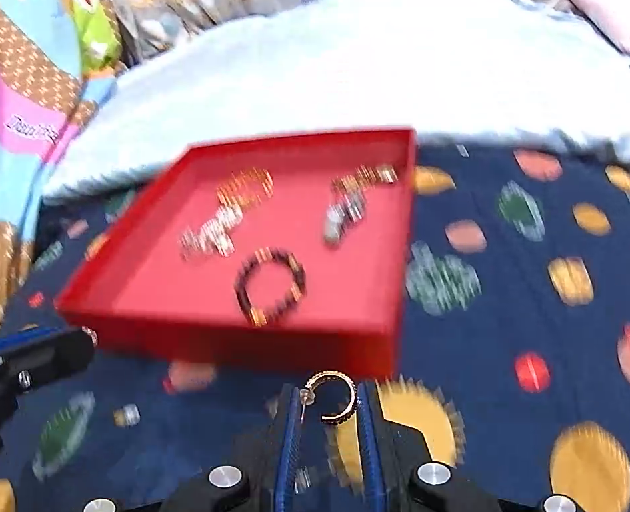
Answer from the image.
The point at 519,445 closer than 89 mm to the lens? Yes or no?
no
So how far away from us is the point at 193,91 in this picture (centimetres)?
63.9 cm
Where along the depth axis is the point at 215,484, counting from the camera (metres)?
0.069 m
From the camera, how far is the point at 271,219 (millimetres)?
369 mm
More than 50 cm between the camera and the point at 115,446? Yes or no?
no
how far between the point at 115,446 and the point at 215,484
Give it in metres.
0.200 m
